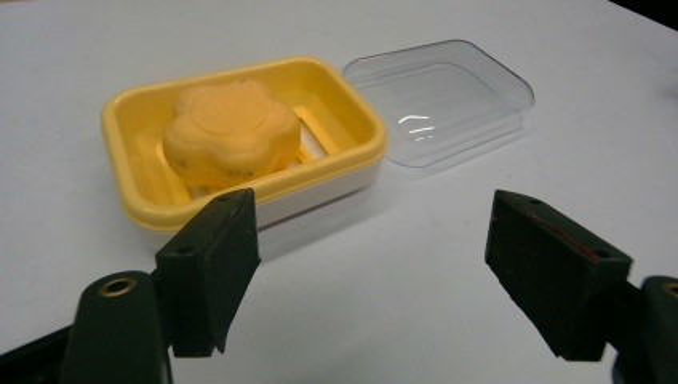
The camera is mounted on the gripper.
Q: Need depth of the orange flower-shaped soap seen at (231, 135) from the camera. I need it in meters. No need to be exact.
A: 0.15 m, roughly.
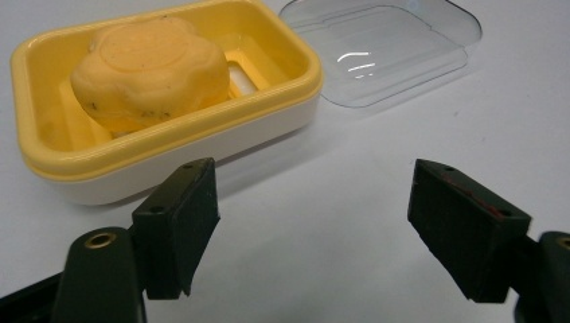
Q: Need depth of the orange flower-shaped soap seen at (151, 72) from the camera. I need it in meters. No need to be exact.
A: 0.12 m, roughly.
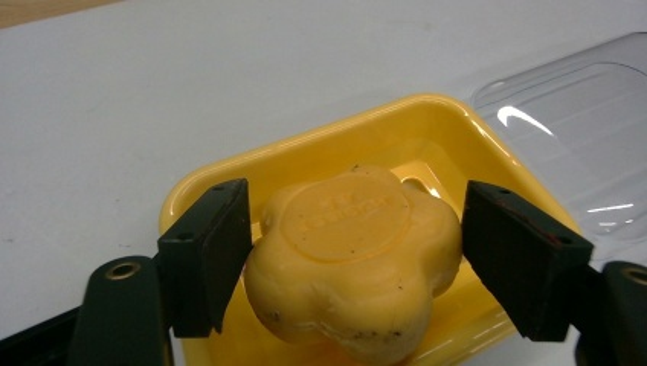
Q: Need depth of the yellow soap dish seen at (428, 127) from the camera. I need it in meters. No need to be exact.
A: 0.15 m, roughly.
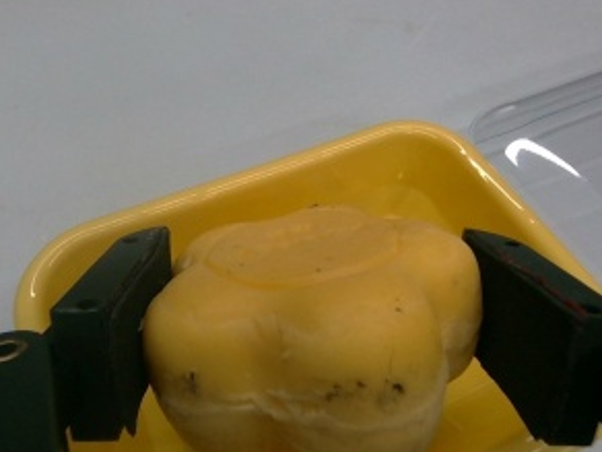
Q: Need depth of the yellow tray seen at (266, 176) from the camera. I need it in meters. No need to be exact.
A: 0.12 m, roughly.
